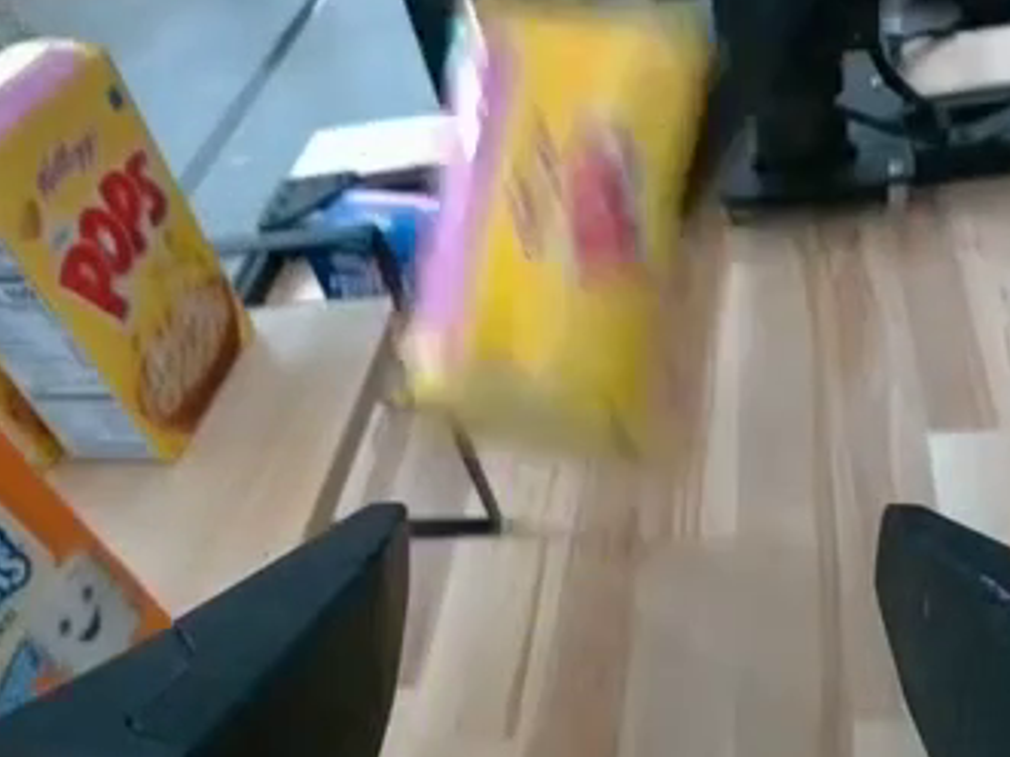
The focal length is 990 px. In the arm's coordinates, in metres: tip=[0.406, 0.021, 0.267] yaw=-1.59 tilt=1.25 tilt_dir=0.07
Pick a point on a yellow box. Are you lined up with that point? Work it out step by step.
Yellow box: at (578, 71)
Going straight down, the gripper lands: below the picture
Error right in the picture ≈ -0.003 m
Error up in the picture ≈ 0.081 m
Picture right, in the arm's axes = (cos(yaw), sin(yaw)) = (cos(-1.59), sin(-1.59)) = (-0.019, -1.000)
Picture up, in the arm's axes = (-sin(yaw), cos(yaw)) = (1.000, -0.019)
Move = error right × picture right + error up × picture up = -0.003 × (-0.019, -1.000) + 0.081 × (1.000, -0.019) = (0.081, 0.001) m
Target = tip + move = (0.406, 0.021) + (0.081, 0.001) = (0.487, 0.022) m
Distance to move = √(0.081² + 0.001²) = 0.081 m
Lined up (within 0.02 m)? 0.081 ≥ 0.02, so no
